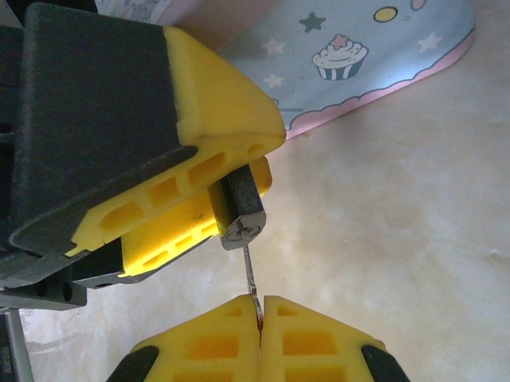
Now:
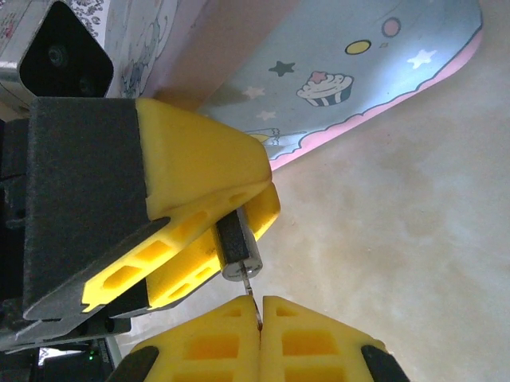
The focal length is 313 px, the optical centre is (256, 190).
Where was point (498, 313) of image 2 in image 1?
[470, 302]
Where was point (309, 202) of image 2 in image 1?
[285, 193]
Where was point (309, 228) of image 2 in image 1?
[283, 219]
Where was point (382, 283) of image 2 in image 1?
[356, 275]
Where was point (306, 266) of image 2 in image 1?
[275, 258]
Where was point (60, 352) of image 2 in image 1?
out of view
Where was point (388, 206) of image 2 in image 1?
[369, 199]
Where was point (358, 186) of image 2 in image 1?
[340, 179]
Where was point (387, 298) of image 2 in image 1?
[361, 289]
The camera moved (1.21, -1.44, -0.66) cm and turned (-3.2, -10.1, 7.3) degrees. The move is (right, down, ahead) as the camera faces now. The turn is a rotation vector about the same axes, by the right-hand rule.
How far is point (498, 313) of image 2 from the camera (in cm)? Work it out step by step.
In image 1: (470, 302)
Lens distortion: small
With the camera's turn undone = (470, 302) rotated by (3.2, 10.1, -7.3) degrees = (572, 263)
Disparity in x = 572 - 498 = 74 px
Pixels from centre = 572 - 256 = 316 px
Depth = (focal length * move right - pixels from centre * move ahead) / disparity = (313 * 1.21 - 316 * (-0.66)) / 74 = (378.73 - (-208.56)) / 74 = 587.29 / 74 = 7.9 cm
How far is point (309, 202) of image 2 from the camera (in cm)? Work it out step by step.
In image 1: (285, 193)
Lens distortion: small
With the camera's turn undone = (285, 193) rotated by (3.2, 10.1, -7.3) degrees = (341, 168)
Disparity in y = 168 - 202 = -34 px
Pixels from centre = 168 - 190 = -22 px
Depth = (focal length * move down - pixels from centre * move ahead) / disparity = (313 * (-1.44) - (-22) * (-0.66)) / (-34) = (-450.72 - 14.52) / (-34) = -465.24 / (-34) = 13.7 cm
